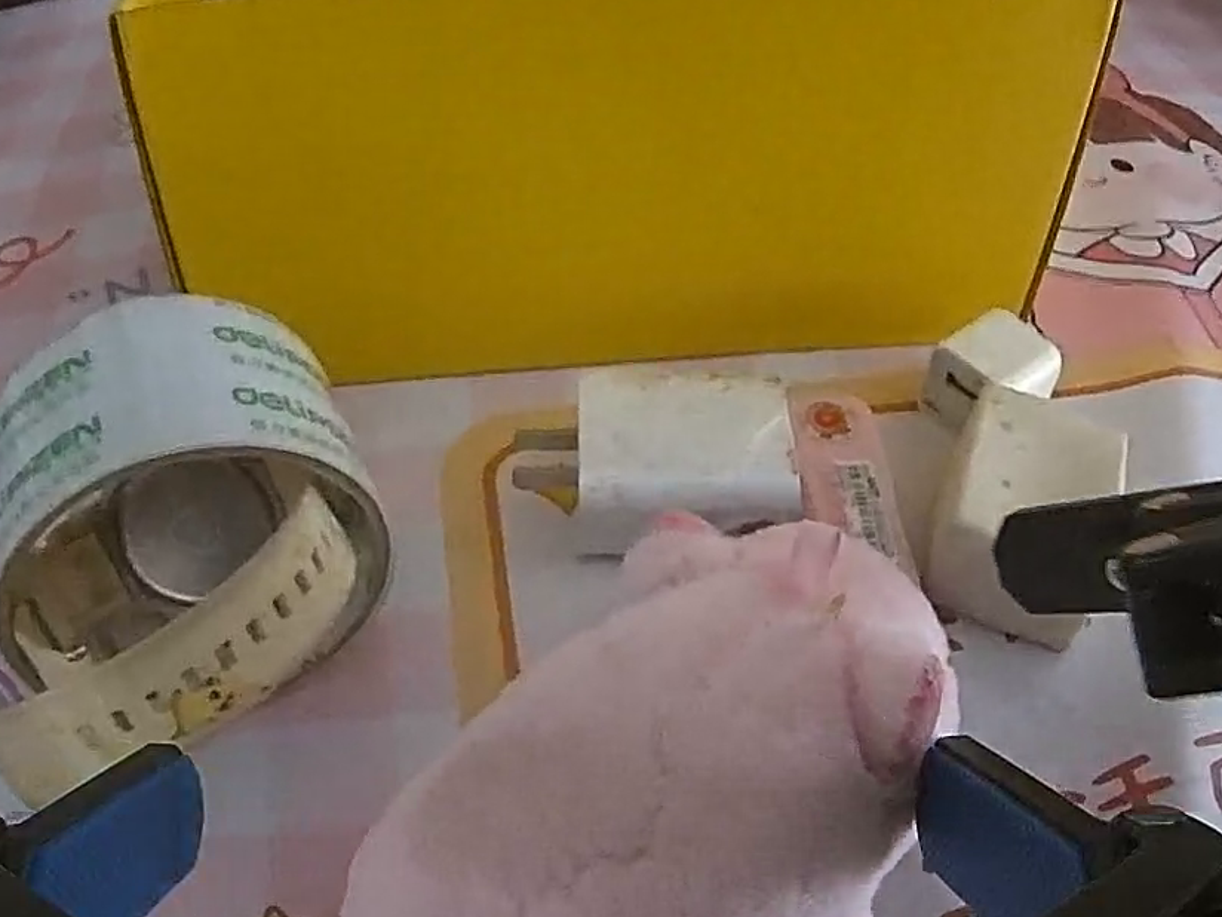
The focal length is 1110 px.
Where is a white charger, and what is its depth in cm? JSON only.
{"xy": [681, 454], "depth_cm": 24.9}
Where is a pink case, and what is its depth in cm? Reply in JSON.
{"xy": [841, 469], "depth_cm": 25.6}
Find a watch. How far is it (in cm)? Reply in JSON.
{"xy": [186, 631], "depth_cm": 17.3}
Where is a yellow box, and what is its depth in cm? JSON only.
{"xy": [620, 156], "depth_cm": 25.3}
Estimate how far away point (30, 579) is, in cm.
18.5
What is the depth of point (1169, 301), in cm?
33.1
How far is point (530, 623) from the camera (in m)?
0.250
